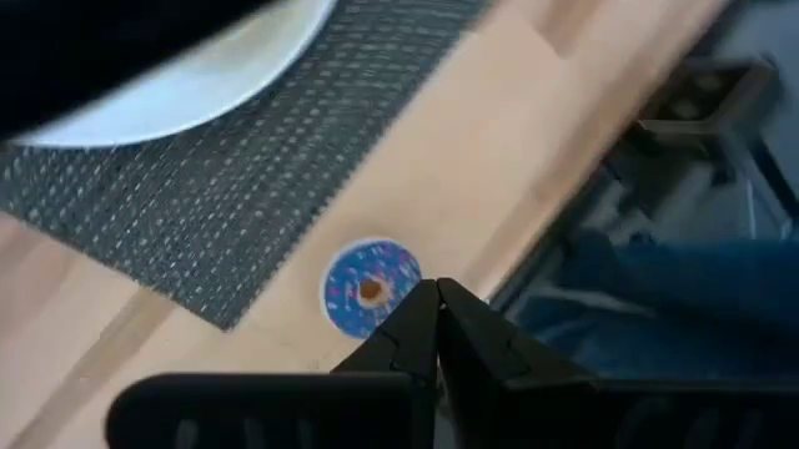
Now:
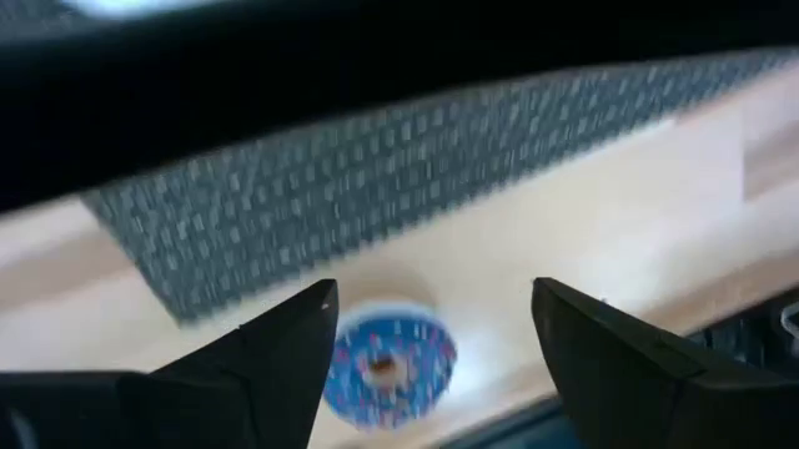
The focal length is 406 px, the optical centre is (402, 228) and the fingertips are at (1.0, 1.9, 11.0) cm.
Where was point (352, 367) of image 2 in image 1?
[348, 298]
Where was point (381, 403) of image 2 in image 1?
[381, 315]
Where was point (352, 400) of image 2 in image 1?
[361, 323]
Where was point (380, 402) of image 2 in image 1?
[380, 315]
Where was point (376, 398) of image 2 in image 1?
[377, 314]
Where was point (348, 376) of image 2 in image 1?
[348, 304]
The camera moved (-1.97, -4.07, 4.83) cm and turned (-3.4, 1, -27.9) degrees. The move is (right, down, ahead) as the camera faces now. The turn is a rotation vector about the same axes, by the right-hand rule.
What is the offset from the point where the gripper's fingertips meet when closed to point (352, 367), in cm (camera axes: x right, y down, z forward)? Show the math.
In image 1: (348, 298)
Lens distortion: small
Without the rotation = (348, 298) rotated by (3.4, -1, 27.9) degrees = (321, 240)
Shift in y = 240 − 367 = -127 px
Pixels from centre = 240 − 228 = 12 px
Depth = (focal length × move down − pixels from centre × move ahead) / shift = (406 × (-4.07) − 12 × 4.83) / (-127) = (-1652.42 − 57.96) / (-127) = -1710.38 / (-127) = 13.5 cm
Right of the camera = (x − centre x) × depth / focal length = (352 − 402) × 13.5 / 406 = -1.7 cm
Down from the camera = (y − centre y) × depth / focal length = (367 − 228) × 13.5 / 406 = 4.6 cm
From the fingertips = (right, down, depth) − fingertips = (-1.7, 4.6, 13.5) − (1.0, 1.9, 11.0) = (-2.7, 2.7, 2.5) cm
Between the fingers? no
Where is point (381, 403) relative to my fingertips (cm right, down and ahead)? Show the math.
In image 1: (381, 315)
Lens distortion: small
Without the rotation = (381, 315) rotated by (3.4, -1, 27.9) degrees = (342, 270)
Shift in y = 270 − 403 = -133 px
Pixels from centre = 270 − 228 = 42 px
Depth = (focal length × move down − pixels from centre × move ahead) / shift = (406 × (-4.07) − 42 × 4.83) / (-133) = (-1652.42 − 202.86) / (-133) = -1855.28 / (-133) = 13.9 cm
Right of the camera = (x − centre x) × depth / focal length = (381 − 402) × 13.9 / 406 = -0.7 cm
Down from the camera = (y − centre y) × depth / focal length = (403 − 228) × 13.9 / 406 = 6.0 cm
From the fingertips = (right, down, depth) − fingertips = (-0.7, 6.0, 13.9) − (1.0, 1.9, 11.0) = (-1.7, 4.1, 2.9) cm
Between the fingers? no
